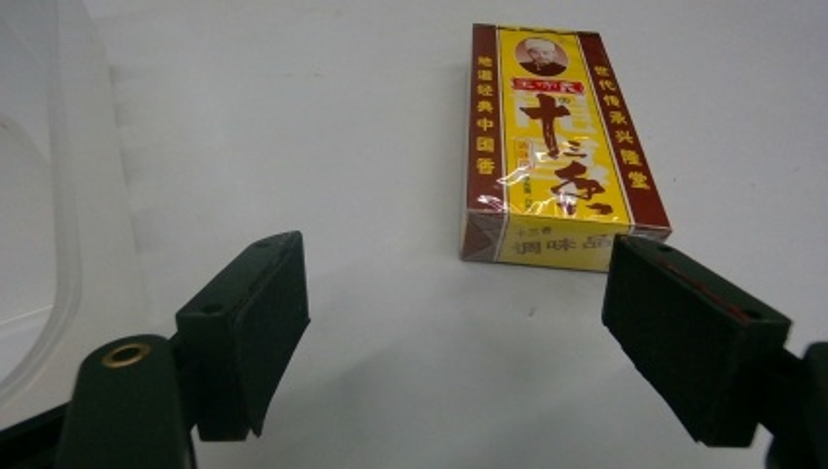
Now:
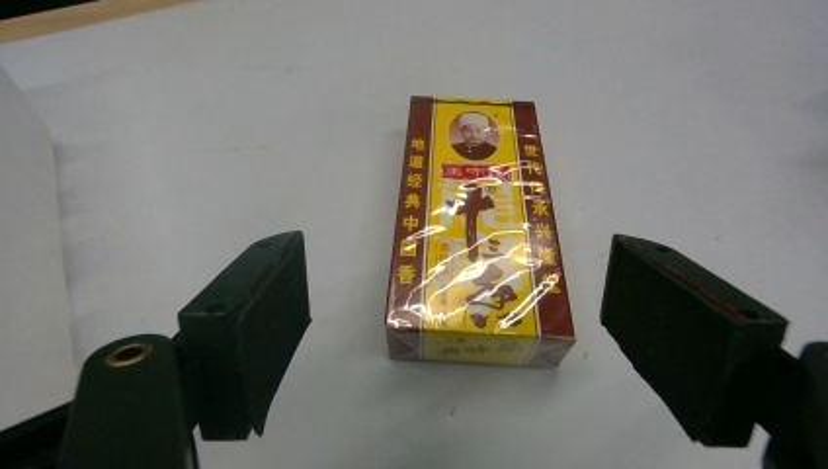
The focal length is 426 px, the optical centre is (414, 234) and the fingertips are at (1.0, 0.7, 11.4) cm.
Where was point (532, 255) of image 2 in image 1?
[615, 155]
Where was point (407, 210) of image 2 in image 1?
[480, 113]
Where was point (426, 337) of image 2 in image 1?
[510, 224]
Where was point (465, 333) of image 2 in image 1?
[553, 219]
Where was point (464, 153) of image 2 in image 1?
[533, 70]
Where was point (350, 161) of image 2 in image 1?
[408, 89]
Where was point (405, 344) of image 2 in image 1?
[485, 235]
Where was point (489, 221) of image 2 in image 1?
[566, 126]
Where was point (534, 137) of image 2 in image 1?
[603, 61]
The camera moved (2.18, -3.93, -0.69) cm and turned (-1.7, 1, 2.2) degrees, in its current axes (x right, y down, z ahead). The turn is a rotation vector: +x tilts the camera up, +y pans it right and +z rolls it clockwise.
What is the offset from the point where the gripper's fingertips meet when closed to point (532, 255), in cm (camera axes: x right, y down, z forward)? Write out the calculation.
In image 1: (615, 155)
Lens distortion: small
Corrected for the turn = (615, 155) rotated by (1.7, -1, -2.2) degrees = (604, 135)
Shift in y = 135 - 255 = -120 px
Pixels from centre = 135 - 234 = -99 px
Depth = (focal length * move down - pixels from centre * move ahead) / shift = (426 * (-3.93) - (-99) * (-0.69)) / (-120) = (-1674.18 - 68.31) / (-120) = -1742.49 / (-120) = 14.5 cm
Right of the camera = (x - centre x) * depth / focal length = (532 - 414) * 14.5 / 426 = 4.0 cm
Down from the camera = (y - centre y) * depth / focal length = (255 - 234) * 14.5 / 426 = 0.7 cm
Offset = (right, down, depth) - fingertips = (4.0, 0.7, 14.5) - (1.0, 0.7, 11.4) = (3.0, 0.0, 3.1) cm
Between the fingers? no
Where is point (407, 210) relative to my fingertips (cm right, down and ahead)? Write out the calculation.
In image 1: (480, 113)
Lens distortion: small
Corrected for the turn = (480, 113) rotated by (1.7, -1, -2.2) degrees = (468, 97)
Shift in y = 97 - 210 = -113 px
Pixels from centre = 97 - 234 = -137 px
Depth = (focal length * move down - pixels from centre * move ahead) / shift = (426 * (-3.93) - (-137) * (-0.69)) / (-113) = (-1674.18 - 94.53) / (-113) = -1768.71 / (-113) = 15.7 cm
Right of the camera = (x - centre x) * depth / focal length = (407 - 414) * 15.7 / 426 = -0.3 cm
Down from the camera = (y - centre y) * depth / focal length = (210 - 234) * 15.7 / 426 = -0.9 cm
Offset = (right, down, depth) - fingertips = (-0.3, -0.9, 15.7) - (1.0, 0.7, 11.4) = (-1.3, -1.6, 4.3) cm
Between the fingers? no
